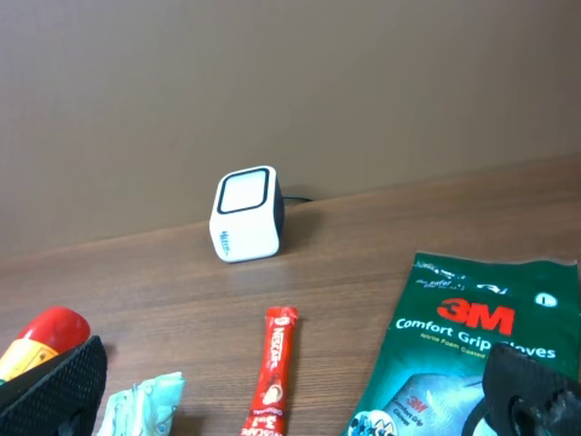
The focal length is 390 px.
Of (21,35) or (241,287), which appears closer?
(241,287)

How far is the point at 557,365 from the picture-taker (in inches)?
10.18

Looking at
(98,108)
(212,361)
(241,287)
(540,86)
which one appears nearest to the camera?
(212,361)

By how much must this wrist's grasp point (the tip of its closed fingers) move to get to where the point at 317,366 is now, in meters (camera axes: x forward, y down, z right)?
(0.238, 0.091, 0.022)

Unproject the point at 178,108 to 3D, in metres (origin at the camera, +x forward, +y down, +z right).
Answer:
(0.601, -0.168, -0.171)

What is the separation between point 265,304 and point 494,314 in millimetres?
226

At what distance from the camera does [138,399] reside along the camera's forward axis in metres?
0.300

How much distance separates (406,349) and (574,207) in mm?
290

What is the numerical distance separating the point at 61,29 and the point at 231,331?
1.652 ft

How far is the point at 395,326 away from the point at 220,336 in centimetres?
17.9

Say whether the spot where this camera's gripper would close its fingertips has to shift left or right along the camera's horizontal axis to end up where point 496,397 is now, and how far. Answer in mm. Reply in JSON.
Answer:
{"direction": "right", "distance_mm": 46}

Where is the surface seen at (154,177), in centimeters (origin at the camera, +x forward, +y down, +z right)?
(66.7, -6.9, -23.0)

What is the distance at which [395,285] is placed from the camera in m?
0.400

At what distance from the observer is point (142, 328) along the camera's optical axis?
17.81 inches

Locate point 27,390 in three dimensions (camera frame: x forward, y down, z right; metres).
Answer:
(0.069, 0.030, -0.046)

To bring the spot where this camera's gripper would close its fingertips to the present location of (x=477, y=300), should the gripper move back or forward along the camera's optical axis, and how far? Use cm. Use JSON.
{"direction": "forward", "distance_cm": 23.0}

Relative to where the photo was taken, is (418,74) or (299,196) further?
(299,196)

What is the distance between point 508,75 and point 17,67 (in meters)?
0.719

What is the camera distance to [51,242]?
0.771 metres

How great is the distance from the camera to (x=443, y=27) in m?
0.494

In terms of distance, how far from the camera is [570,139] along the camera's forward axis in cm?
53.6

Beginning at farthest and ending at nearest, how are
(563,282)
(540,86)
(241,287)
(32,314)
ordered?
1. (32,314)
2. (540,86)
3. (241,287)
4. (563,282)

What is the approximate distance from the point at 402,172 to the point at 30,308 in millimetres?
589

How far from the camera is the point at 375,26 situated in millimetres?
505

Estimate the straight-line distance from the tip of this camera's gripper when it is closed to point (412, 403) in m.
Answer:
0.194

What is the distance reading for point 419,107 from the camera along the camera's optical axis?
54.7 centimetres

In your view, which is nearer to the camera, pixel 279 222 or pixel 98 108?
pixel 279 222
